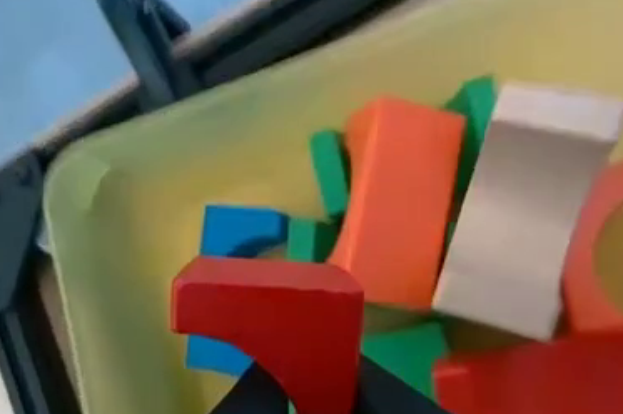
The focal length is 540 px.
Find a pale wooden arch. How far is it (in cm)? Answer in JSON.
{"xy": [526, 199], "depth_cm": 14.0}
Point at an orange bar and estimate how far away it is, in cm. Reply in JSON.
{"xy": [403, 192], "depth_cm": 16.1}
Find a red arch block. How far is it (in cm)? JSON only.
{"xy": [278, 316], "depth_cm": 8.4}
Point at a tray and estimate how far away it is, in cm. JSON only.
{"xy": [127, 199], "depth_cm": 21.6}
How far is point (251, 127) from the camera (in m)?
0.197
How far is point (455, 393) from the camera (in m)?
0.147
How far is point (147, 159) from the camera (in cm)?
19.5
